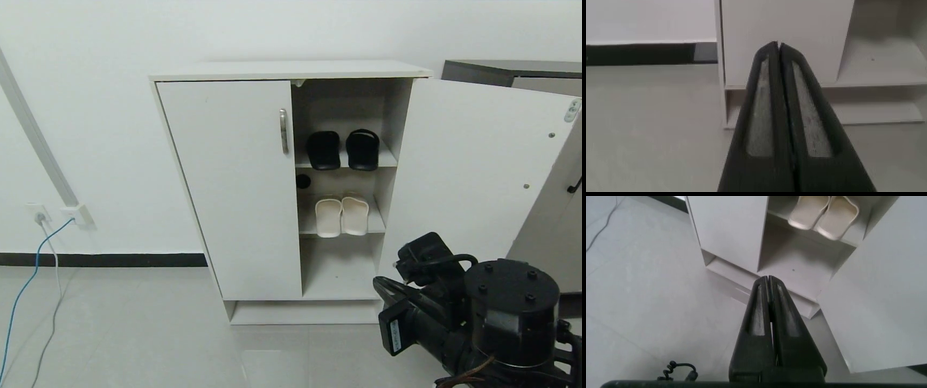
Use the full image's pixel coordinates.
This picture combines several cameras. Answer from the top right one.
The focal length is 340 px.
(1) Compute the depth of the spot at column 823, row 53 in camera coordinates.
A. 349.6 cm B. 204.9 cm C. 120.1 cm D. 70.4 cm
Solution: D
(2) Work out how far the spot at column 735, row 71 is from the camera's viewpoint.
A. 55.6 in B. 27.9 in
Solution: B
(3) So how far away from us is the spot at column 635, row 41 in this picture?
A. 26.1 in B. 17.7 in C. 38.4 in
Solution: C
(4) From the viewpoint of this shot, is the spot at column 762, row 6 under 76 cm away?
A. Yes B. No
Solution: A
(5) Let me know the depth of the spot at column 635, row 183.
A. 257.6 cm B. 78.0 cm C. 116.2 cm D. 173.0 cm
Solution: B
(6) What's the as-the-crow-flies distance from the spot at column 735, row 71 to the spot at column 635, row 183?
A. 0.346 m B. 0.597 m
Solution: A
